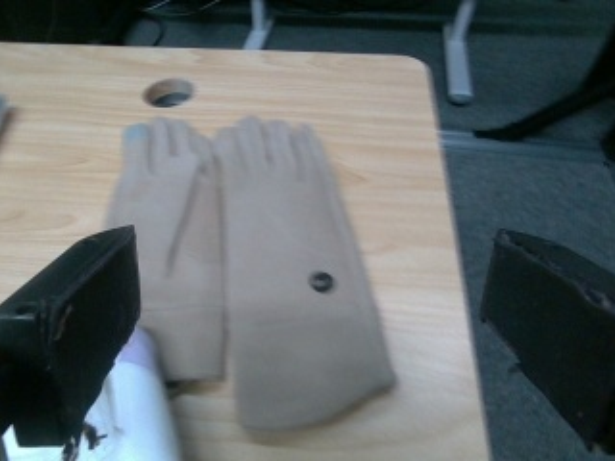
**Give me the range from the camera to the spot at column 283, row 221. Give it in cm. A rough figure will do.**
28 centimetres

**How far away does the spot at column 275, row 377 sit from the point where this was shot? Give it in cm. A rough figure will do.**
22 centimetres

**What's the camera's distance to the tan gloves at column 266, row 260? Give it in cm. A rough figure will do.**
26 centimetres

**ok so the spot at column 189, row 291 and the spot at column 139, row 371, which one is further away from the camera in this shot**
The spot at column 189, row 291

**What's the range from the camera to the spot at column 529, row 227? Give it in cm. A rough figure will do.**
109 centimetres

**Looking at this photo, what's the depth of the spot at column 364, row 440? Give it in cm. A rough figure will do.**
21 centimetres

